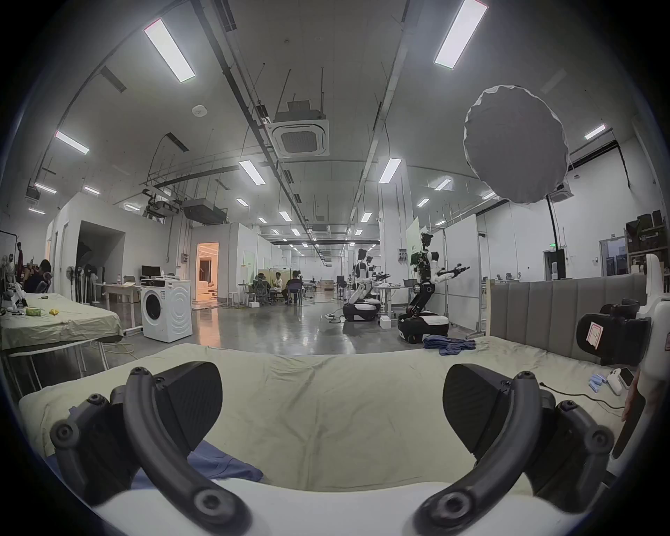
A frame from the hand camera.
Q1. What's the camera depth reading for the spot at pixel 231,313?
A1. 16.0 ft

Q2. Is the camera closer to the spot at pixel 343,102 than to the spot at pixel 349,436? Reply YES or NO.
A2. NO

Q3. Which one is more distant from the lens: the spot at pixel 482,324 or the spot at pixel 257,170?
A3. The spot at pixel 257,170

Q4. For this image, determine the depth of the spot at pixel 364,343.
A4. 8.7 ft

Q5. Can you tell how far the spot at pixel 169,292 is from the camera?
A5. 6.6 ft

Q6. What is the direct line distance between the spot at pixel 364,343 and the spot at pixel 343,102?
A6. 18.0 ft

